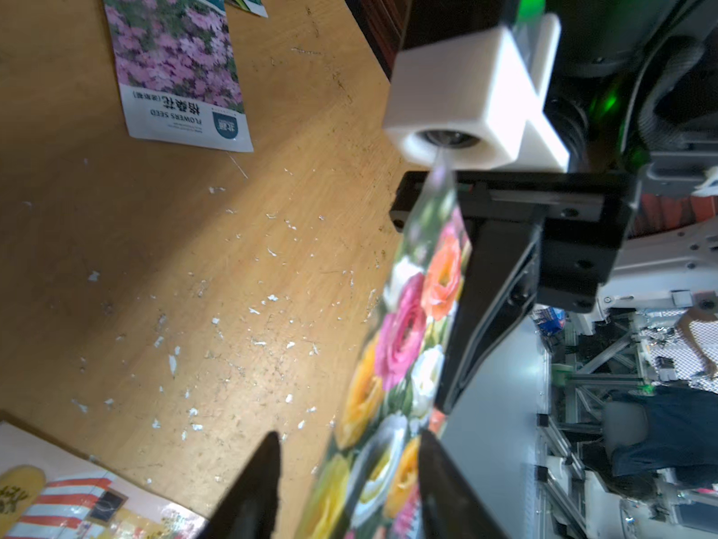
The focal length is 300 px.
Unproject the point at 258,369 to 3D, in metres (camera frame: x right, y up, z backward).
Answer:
(-0.098, -0.091, -0.287)

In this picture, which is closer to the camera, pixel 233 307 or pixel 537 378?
pixel 233 307

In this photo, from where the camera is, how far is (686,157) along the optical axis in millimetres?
167

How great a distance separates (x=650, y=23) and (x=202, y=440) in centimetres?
34.6

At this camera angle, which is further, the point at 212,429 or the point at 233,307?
the point at 233,307

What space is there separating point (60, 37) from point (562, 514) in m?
1.11

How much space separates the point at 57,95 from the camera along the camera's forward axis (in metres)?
0.21

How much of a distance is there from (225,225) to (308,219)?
106 millimetres

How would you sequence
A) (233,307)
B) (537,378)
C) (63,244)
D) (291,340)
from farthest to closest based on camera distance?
(537,378) → (291,340) → (233,307) → (63,244)

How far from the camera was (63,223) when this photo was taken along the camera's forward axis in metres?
0.20

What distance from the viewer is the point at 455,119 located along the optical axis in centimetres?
7.8

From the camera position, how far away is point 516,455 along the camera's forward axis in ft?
2.11

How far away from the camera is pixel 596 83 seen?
14.7 cm

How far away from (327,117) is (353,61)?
15.2 cm

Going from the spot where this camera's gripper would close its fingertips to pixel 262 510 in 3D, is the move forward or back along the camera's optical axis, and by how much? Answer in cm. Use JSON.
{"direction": "back", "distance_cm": 2.3}

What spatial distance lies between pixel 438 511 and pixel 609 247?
0.12 metres

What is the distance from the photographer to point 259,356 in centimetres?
29.0

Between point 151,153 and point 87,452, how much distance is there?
0.715ft

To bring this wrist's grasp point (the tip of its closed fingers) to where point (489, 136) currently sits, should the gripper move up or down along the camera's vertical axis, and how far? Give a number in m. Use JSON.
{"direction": "up", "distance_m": 0.083}

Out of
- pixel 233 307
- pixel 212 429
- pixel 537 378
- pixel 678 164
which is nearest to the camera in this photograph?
pixel 678 164

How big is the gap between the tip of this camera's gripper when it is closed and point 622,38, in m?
0.18

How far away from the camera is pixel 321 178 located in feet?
1.31

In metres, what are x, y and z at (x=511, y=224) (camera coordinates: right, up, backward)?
(0.068, 0.019, -0.141)

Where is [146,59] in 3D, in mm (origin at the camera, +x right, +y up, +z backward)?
(-191, 176, -262)

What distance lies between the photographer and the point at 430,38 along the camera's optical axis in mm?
85

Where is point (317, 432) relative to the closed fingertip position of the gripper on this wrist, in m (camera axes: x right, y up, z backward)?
(-0.040, -0.113, -0.227)
